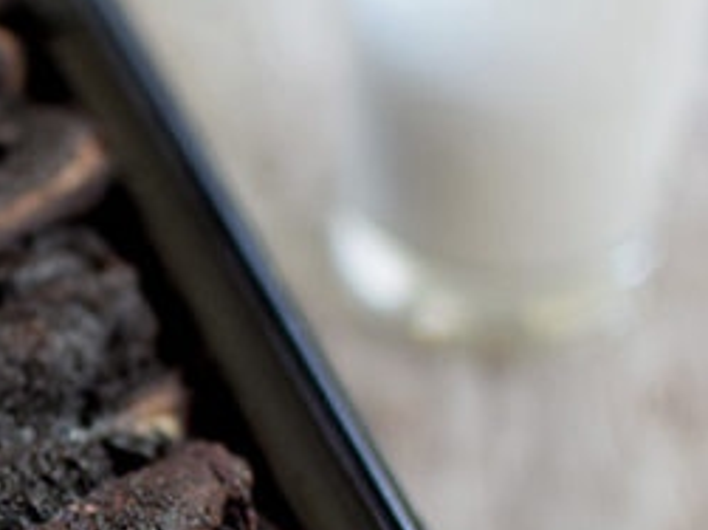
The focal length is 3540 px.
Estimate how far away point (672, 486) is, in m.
0.596
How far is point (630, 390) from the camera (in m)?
0.613
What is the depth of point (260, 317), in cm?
51.0
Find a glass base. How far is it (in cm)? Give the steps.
Position in the image: (483, 291)
Endpoints: (339, 274), (633, 305)
Size in the image = sqrt((633 - 339)^2 + (305 - 274)^2) = 296 px
True size ≈ 5.2 cm
Depth = focal length * true size / size in the image = 3540 * 5.2 / 296 = 62.2 cm
